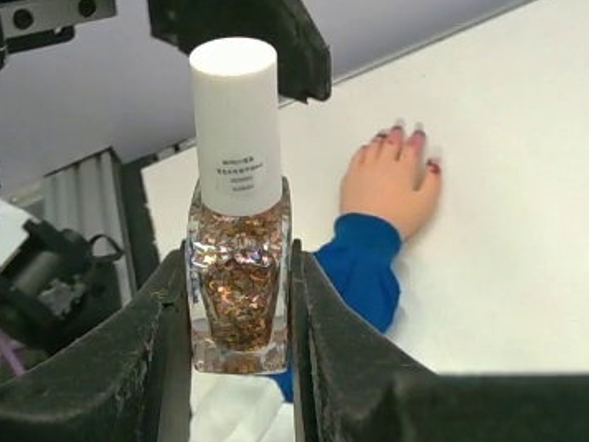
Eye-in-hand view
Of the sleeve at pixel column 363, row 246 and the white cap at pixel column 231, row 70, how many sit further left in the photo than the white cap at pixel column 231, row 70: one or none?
none

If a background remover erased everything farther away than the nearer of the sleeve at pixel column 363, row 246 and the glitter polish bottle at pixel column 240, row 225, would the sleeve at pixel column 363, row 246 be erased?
yes

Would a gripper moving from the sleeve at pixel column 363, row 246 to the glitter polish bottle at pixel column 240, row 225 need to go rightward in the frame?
no

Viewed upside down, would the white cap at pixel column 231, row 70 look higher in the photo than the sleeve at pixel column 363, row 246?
no

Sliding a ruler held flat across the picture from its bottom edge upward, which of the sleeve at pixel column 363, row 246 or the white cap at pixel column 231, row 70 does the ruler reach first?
the sleeve

